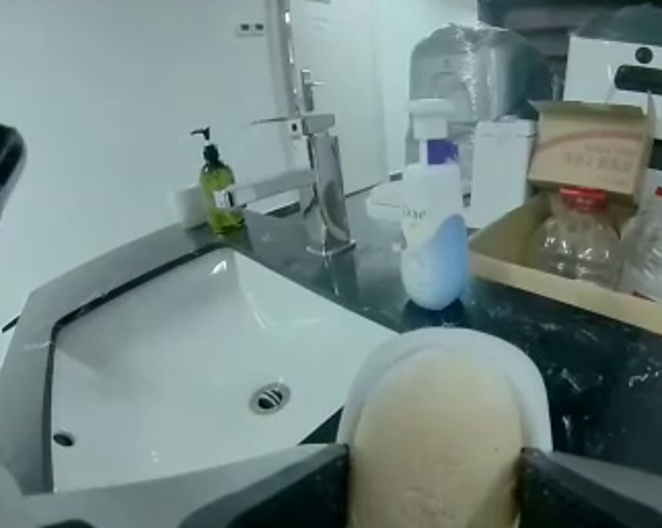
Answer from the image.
**Question:** How much more depth does the spot at (360, 298) have than the spot at (628, 344)?
A) 3.3 cm
B) 7.1 cm
C) 15.2 cm
**Answer:** C

**Question:** Find the distance between the spot at (523, 350) and the spot at (354, 190).
A) 176.9 cm
B) 303.8 cm
**Answer:** B

**Question:** Length of the straight line joining the spot at (621, 161) and the spot at (167, 216)?
A) 247.4 cm
B) 414.1 cm
**Answer:** A

**Question:** What is the depth value of the spot at (621, 161)?
A) 53.2 cm
B) 18.2 cm
C) 26.0 cm
D) 37.2 cm
**Answer:** A

**Question:** Find out if the spot at (523, 350) is farther than 10 cm from the camera
A) Yes
B) No
**Answer:** A

**Question:** How far away from the viewer does the spot at (424, 455) sit?
A) 7.9 cm
B) 16.4 cm
C) 34.0 cm
D) 3.8 cm
**Answer:** A

**Question:** Does the spot at (167, 216) or the spot at (354, 190) sit farther from the camera?
A) the spot at (167, 216)
B) the spot at (354, 190)
**Answer:** B

